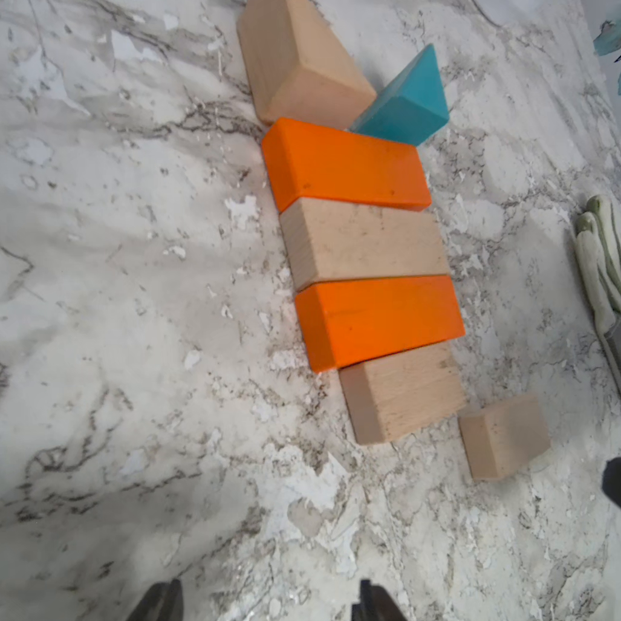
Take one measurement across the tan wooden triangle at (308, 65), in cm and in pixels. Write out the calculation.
Real size ≈ 4.3 cm
Endpoints: (245, 65), (357, 65)
Size in the image = 357 - 245 = 112 px
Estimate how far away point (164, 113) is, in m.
0.138
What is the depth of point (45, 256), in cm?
10.8
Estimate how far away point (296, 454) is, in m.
0.142
